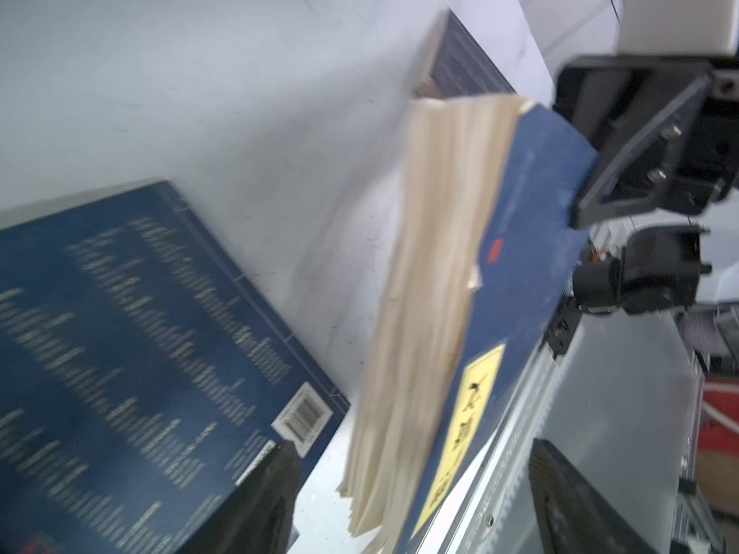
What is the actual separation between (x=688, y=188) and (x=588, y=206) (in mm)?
78

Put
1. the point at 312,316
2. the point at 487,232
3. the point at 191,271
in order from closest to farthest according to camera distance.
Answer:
the point at 487,232, the point at 191,271, the point at 312,316

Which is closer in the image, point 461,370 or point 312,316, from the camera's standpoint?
point 461,370

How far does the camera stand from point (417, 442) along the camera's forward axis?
0.110 meters

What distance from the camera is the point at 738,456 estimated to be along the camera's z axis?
562 millimetres

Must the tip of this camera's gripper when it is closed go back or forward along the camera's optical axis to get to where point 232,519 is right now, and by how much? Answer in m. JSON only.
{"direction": "back", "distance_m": 0.025}

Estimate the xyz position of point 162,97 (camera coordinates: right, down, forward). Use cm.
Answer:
(-12.7, -10.5, 21.3)

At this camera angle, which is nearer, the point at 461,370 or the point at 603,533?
the point at 603,533

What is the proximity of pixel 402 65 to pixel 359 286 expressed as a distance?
0.225m

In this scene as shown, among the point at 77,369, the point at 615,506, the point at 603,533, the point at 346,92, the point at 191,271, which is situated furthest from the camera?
the point at 615,506

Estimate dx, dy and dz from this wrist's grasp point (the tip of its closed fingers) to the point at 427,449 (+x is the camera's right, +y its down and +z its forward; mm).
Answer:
(8, 6, 14)

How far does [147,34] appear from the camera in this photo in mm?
215

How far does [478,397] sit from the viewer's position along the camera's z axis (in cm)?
12.3

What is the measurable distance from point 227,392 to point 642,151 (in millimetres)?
241

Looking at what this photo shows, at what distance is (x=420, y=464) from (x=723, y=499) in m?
1.072

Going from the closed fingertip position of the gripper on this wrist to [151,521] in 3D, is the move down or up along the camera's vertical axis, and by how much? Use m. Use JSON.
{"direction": "down", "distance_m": 0.049}

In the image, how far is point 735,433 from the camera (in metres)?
0.586

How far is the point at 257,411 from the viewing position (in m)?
0.183

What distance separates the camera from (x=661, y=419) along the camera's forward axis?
52.8 cm

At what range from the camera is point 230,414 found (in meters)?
0.174

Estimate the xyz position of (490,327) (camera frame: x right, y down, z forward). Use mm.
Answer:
(43, 17, 105)

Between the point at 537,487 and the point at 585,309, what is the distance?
396 mm

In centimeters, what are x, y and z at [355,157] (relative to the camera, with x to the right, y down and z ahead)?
(-1.0, -9.8, 27.7)

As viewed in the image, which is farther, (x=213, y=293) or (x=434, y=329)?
(x=213, y=293)

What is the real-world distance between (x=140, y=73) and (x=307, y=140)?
10.3cm

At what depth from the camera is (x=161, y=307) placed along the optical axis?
0.167 metres

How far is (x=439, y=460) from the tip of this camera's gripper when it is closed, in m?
0.033
